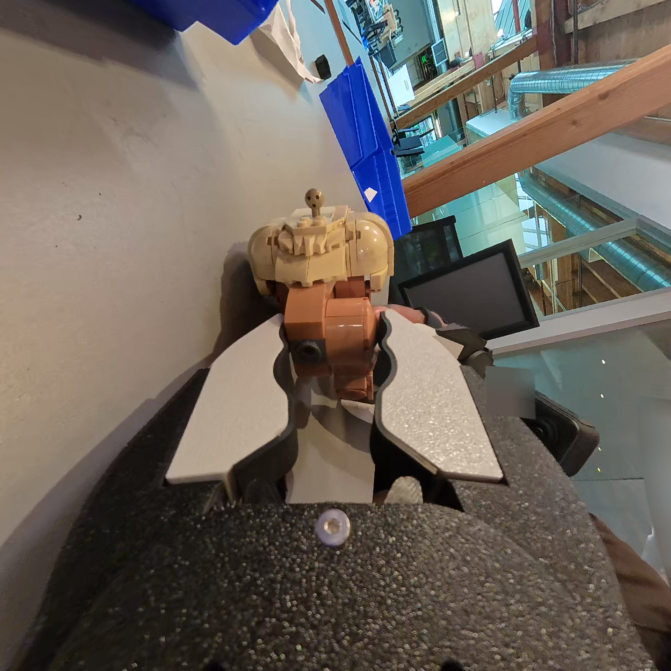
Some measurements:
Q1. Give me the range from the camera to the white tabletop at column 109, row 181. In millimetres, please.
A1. Approx. 110 millimetres

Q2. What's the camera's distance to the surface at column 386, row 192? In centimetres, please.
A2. Approx. 67.8 centimetres

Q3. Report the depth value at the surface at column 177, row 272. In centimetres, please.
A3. Approx. 12.7 centimetres

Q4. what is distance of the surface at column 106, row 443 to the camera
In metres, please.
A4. Approx. 0.088 metres

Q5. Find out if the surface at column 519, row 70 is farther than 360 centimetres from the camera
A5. Yes

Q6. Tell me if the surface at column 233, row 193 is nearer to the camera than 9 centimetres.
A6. No

